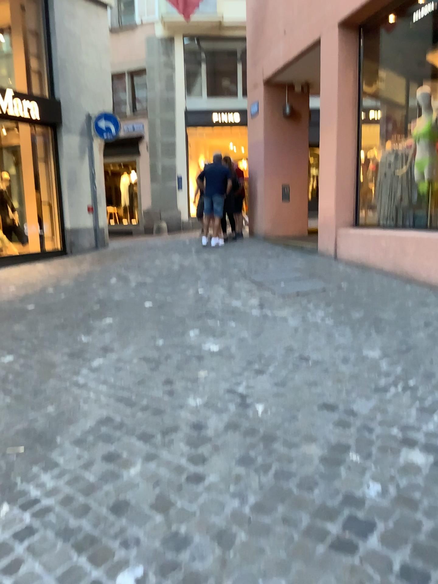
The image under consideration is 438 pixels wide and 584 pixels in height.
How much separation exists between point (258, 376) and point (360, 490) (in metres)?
1.31

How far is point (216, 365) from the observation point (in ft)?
11.3

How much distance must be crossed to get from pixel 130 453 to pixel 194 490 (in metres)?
0.47

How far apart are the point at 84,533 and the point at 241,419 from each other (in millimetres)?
1027

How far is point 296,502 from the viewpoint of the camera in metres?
1.90

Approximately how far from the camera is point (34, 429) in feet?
9.09

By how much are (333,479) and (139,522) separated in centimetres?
80

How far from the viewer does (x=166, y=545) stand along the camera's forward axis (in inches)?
68.1

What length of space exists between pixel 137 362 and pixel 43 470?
138 centimetres

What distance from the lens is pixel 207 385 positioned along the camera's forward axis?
3.11 metres

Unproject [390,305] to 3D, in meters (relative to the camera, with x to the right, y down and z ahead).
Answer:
(1.65, 0.19, 4.67)

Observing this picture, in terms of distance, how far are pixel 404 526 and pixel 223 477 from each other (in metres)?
0.75

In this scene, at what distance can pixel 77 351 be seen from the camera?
406cm

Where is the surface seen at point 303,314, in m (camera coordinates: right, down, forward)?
(0.80, 0.27, 4.57)

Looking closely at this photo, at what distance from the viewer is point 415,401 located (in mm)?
2584

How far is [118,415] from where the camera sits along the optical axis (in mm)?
2811

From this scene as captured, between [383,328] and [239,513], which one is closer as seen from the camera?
[239,513]

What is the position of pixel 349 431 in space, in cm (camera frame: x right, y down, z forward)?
(64, 71, 237)

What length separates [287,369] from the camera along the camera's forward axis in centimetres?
324
